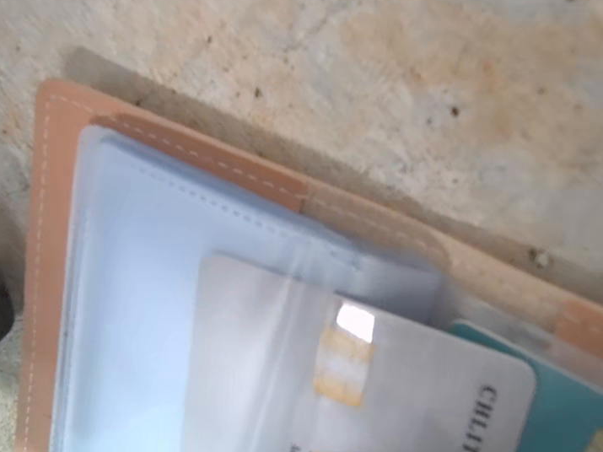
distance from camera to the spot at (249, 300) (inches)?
about 4.2 inches

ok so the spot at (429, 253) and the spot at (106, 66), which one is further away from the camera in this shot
the spot at (106, 66)

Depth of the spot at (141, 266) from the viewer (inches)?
about 4.4 inches

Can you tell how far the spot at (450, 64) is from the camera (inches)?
about 3.4 inches

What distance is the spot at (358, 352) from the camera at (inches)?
about 4.0 inches

